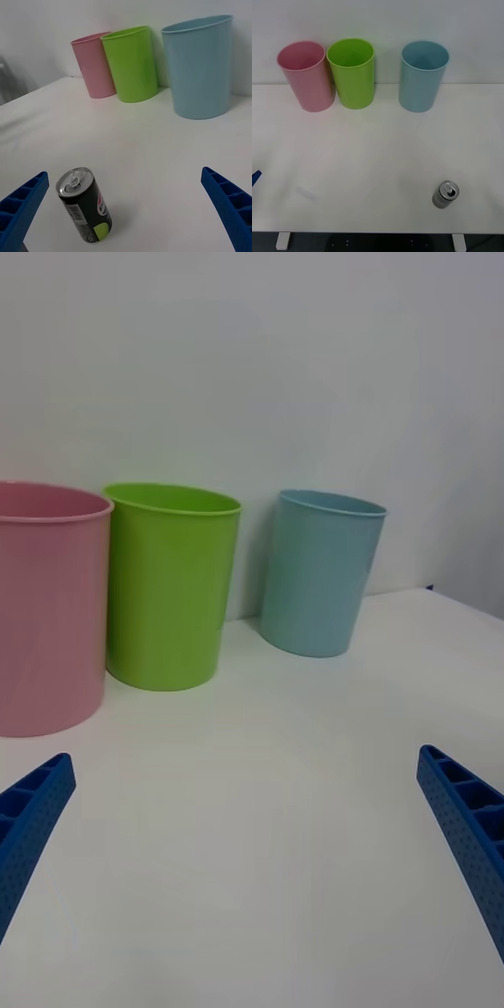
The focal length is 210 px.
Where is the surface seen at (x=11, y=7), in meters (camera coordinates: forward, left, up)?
(1.219, 0.707, 0.730)

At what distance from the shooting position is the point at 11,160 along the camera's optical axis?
1.819ft

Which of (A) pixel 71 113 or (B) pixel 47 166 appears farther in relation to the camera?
(A) pixel 71 113

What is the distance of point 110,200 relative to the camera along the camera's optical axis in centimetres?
36.7

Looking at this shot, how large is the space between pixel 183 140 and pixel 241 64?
0.903 feet

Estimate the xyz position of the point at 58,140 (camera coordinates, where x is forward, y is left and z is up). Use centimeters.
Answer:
(59.0, 19.3, -4.1)

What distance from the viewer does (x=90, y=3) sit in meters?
0.783

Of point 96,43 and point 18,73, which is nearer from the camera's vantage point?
point 96,43

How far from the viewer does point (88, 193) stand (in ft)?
0.878

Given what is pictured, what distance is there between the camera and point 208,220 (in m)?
0.298

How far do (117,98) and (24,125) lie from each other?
354 mm

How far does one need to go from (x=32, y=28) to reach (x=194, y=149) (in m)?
1.187

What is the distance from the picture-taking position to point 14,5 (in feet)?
3.855

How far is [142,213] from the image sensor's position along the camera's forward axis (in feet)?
1.090

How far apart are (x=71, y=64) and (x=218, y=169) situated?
0.944m

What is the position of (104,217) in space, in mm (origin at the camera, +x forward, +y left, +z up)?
(301, 31, -131)

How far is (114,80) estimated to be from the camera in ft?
2.286

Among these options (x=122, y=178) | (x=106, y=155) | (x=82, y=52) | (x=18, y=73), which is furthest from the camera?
(x=18, y=73)

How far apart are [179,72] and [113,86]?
0.345 metres

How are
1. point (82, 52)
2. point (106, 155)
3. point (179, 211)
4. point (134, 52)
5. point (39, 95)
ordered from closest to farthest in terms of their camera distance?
1. point (179, 211)
2. point (106, 155)
3. point (134, 52)
4. point (82, 52)
5. point (39, 95)

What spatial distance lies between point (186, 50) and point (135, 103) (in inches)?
11.23

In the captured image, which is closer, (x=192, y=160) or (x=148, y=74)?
(x=192, y=160)

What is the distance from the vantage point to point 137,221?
0.322 meters
